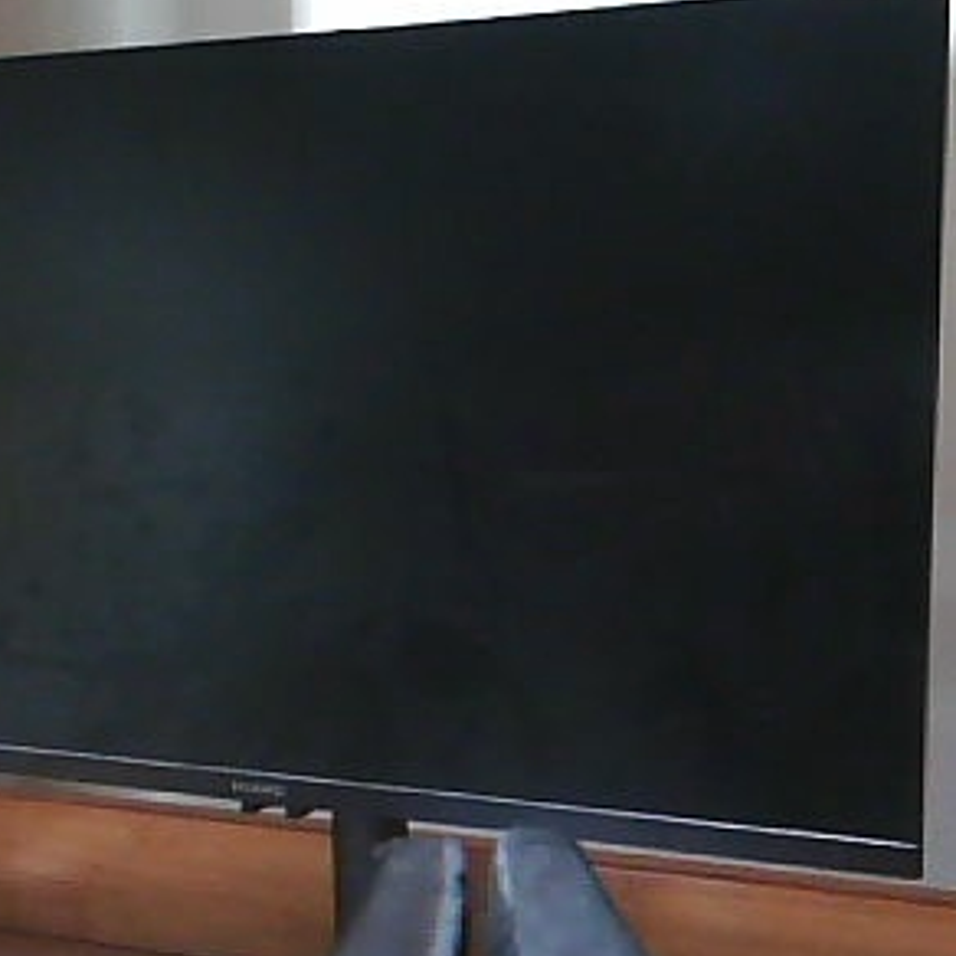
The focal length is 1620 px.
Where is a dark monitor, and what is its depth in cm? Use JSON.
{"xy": [358, 407], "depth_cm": 66.1}
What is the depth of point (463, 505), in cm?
65.0
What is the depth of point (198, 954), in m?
0.905
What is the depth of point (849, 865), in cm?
61.0
